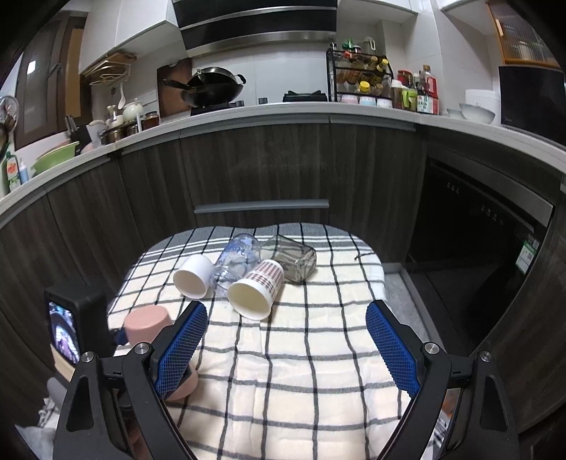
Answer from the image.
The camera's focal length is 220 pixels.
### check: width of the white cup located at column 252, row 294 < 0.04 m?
No

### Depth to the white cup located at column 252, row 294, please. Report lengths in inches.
Around 12.4 in

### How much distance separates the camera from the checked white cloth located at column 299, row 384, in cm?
Around 23.7 cm

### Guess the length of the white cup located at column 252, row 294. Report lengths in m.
Around 0.104 m

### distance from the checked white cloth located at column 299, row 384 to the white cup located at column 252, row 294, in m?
Around 0.147 m

